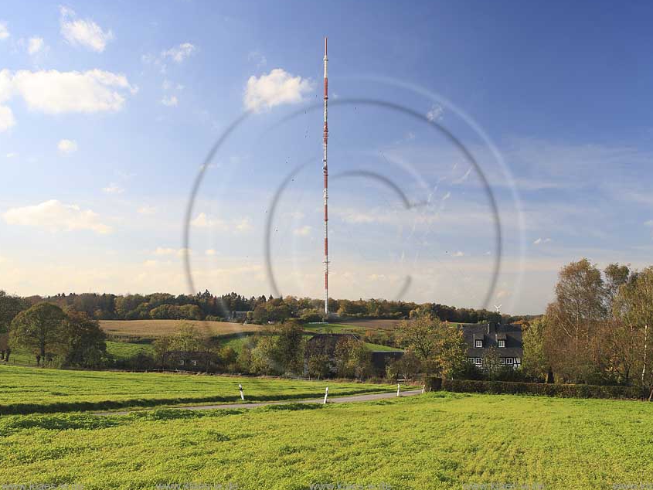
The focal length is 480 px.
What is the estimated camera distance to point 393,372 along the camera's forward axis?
227ft

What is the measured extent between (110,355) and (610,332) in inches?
2674

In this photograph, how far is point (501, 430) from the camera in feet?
76.1

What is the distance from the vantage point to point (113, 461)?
14832 millimetres

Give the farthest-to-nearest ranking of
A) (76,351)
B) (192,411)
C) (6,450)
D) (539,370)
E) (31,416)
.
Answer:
(76,351) > (539,370) > (192,411) > (31,416) > (6,450)

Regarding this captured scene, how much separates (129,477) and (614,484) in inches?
535

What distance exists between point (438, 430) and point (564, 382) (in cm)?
4063

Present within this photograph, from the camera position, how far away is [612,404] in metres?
39.2

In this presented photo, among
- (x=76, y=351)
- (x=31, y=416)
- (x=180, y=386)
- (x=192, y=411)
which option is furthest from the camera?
(x=76, y=351)

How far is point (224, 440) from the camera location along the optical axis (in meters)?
19.0

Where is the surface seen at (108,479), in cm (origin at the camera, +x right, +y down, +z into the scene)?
(-565, 613, 1295)

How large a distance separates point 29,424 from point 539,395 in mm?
43890

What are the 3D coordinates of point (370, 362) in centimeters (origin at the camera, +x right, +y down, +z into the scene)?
(679, 1792, 7334)

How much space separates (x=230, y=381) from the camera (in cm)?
5436

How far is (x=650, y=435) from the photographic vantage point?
2220 centimetres

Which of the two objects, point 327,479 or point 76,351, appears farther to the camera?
point 76,351

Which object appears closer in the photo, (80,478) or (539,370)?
(80,478)

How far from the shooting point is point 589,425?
25543mm

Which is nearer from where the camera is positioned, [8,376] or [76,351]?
[8,376]

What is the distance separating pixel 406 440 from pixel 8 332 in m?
81.0

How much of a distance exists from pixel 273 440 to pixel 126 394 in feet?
63.0

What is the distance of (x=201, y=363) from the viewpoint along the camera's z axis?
70.4 m

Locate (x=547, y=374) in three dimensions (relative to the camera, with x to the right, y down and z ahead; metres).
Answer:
(27.30, 16.06, 58.24)
